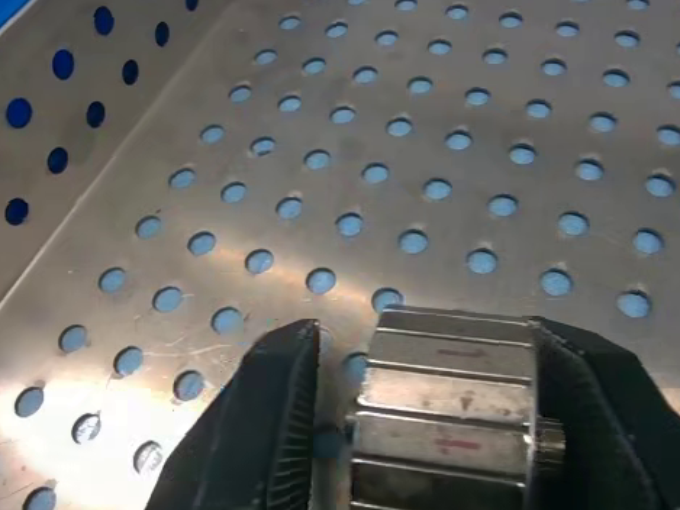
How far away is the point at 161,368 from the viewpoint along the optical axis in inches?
4.61

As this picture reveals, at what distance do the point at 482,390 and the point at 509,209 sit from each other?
0.063 metres

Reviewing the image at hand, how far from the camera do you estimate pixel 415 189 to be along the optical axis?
135mm

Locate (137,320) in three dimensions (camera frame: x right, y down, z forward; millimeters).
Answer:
(-44, 14, 124)

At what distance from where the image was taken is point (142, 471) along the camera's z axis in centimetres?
10.5

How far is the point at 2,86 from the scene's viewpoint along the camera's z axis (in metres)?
0.118

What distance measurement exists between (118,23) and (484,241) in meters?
0.100

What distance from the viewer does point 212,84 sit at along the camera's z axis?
0.159 metres

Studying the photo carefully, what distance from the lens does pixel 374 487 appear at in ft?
0.251

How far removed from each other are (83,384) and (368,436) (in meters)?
0.068

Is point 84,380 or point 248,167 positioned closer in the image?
point 84,380

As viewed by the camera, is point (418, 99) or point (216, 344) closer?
point (216, 344)

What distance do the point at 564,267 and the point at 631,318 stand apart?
0.64 inches

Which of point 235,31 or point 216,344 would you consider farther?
point 235,31

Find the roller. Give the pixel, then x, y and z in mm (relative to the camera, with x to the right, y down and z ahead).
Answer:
(444, 432), at (14, 23, 75)

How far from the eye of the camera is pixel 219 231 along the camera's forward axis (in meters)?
0.135

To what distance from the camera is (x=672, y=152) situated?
133mm

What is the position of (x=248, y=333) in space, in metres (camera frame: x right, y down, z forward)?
(-0.019, 0.016, 0.119)
